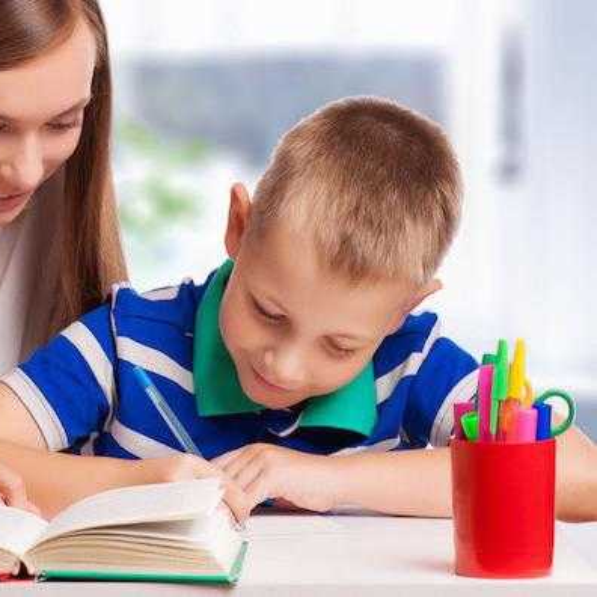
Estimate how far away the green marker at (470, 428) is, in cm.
220.9
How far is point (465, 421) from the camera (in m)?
2.23
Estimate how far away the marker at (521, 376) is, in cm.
219.0
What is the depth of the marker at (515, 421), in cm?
218.8
